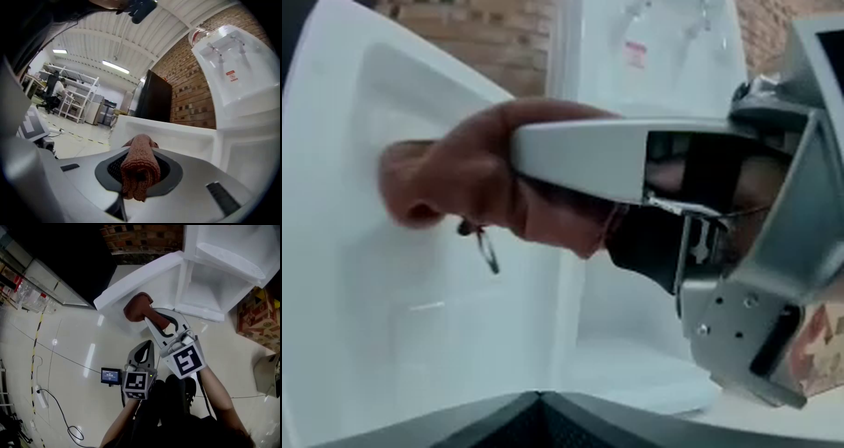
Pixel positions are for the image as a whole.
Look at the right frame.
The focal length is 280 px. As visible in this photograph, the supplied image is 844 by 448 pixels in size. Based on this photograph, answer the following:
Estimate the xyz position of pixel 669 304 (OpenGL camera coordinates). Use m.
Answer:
(0.210, -0.156, -0.514)

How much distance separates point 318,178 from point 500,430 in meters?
0.14

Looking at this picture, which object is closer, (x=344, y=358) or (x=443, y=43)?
(x=344, y=358)

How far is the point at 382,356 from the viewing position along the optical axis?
0.16m

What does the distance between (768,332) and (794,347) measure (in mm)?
18

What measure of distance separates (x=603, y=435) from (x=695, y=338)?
0.06 m

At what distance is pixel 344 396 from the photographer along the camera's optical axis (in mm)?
124

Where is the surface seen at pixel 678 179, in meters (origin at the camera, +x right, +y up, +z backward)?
(0.044, 0.017, -0.103)

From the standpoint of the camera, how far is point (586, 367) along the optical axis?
39.8cm

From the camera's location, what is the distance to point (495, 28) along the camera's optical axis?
684mm

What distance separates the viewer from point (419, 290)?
0.20 m

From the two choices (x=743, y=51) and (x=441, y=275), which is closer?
(x=441, y=275)

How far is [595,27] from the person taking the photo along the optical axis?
355 millimetres

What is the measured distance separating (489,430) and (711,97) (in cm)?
51.4

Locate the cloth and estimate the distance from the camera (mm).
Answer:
[445, 181], 137 mm

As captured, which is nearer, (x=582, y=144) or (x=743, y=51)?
(x=582, y=144)

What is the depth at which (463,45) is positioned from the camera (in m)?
0.66

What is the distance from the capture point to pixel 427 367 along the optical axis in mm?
199
